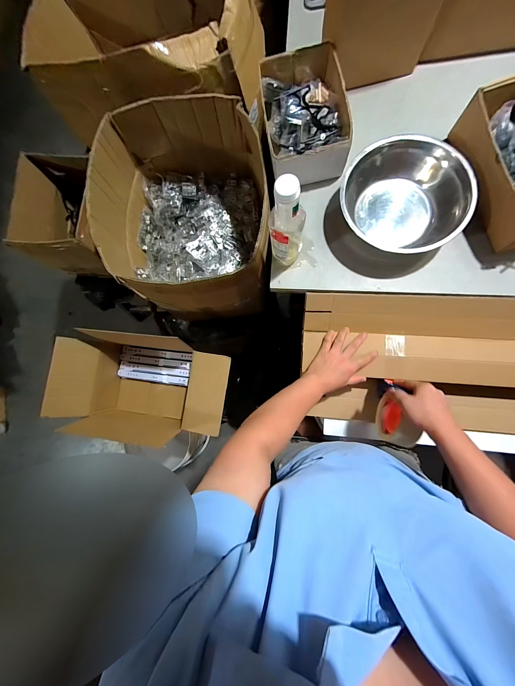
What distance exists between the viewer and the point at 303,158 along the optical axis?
1.731ft

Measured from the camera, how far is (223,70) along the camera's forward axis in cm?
59.2

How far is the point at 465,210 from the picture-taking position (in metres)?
0.492

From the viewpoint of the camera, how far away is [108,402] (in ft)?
2.932

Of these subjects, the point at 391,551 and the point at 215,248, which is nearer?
the point at 391,551

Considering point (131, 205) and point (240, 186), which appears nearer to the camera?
point (131, 205)

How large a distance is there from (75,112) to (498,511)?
1.256 m

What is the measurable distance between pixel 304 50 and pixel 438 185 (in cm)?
43.2

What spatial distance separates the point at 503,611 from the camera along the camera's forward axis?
169 mm

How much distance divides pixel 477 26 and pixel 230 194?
73.8 centimetres

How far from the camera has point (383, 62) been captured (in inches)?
22.85

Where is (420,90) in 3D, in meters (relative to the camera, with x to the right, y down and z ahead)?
(0.408, -0.631, 0.620)

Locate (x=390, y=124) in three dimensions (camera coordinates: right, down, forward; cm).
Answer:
(36.1, -59.5, 67.4)

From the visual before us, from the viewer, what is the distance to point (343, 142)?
0.512 m

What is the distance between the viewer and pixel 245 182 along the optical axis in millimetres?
832

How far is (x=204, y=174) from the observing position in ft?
2.734

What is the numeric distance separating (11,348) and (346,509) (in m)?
2.358

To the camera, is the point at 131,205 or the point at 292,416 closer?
the point at 292,416

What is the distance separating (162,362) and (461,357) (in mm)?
865

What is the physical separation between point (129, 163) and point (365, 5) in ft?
2.152

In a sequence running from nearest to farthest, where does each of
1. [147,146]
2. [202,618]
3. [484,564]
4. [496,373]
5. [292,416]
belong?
[202,618]
[484,564]
[292,416]
[496,373]
[147,146]

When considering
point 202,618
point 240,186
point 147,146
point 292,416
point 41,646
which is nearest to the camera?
point 202,618

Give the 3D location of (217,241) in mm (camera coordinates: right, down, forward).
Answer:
(-138, -352, 855)
